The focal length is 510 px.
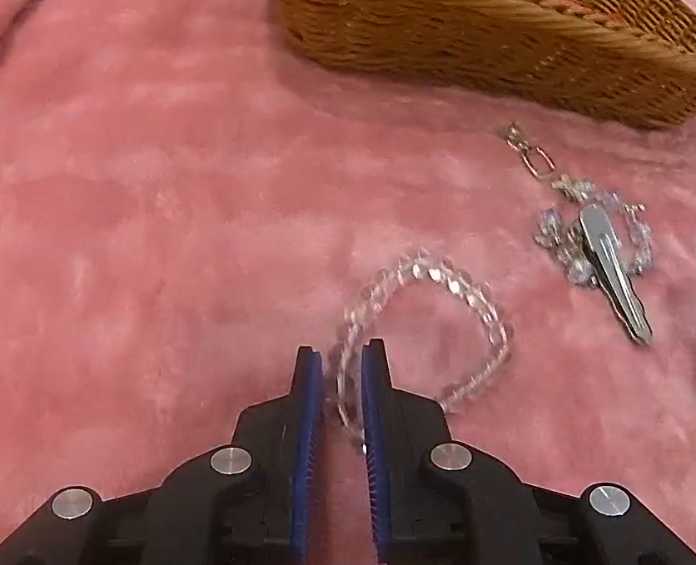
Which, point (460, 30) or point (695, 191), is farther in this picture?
point (695, 191)

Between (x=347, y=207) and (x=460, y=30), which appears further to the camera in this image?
(x=460, y=30)

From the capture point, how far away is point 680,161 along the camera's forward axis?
0.777 ft

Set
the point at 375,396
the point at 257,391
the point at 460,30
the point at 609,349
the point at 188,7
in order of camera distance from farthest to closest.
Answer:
the point at 188,7 > the point at 460,30 > the point at 609,349 > the point at 257,391 > the point at 375,396

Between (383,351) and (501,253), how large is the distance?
0.069 metres

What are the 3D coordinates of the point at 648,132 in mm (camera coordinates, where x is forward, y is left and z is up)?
(248, -173, 82)

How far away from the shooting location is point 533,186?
190 mm

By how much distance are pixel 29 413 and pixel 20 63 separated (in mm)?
148

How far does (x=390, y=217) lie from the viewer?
164 mm

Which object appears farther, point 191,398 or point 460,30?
point 460,30

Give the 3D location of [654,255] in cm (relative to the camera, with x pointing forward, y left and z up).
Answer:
(18.4, -12.6, 0.8)

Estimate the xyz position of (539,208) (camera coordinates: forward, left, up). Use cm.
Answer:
(18.4, -7.3, 2.7)

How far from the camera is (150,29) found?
0.195 meters

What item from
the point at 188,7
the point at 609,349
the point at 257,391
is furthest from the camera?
the point at 188,7

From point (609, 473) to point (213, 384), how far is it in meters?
0.112

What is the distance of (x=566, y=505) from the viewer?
0.070m

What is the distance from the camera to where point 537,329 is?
0.152m

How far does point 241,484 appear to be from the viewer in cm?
7.4

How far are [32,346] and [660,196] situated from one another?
0.255 metres

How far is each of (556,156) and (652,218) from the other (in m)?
0.053

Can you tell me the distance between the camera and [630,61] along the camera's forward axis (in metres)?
0.192

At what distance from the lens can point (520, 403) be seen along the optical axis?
5.35 inches

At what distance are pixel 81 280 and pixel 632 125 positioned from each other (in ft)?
0.905
